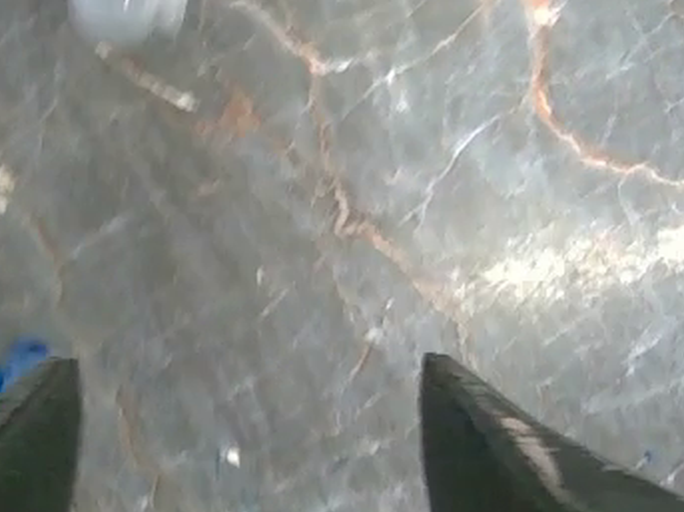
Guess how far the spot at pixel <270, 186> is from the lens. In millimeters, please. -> ~256 mm.
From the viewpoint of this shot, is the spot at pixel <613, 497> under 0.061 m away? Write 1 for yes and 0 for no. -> 0
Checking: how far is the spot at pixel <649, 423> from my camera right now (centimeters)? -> ~27.2 cm.
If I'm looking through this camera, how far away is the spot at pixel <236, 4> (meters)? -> ~0.248 m.
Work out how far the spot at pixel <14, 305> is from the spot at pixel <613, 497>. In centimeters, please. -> ~21.1 cm.
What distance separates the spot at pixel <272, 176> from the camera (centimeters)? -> ~25.6 cm.
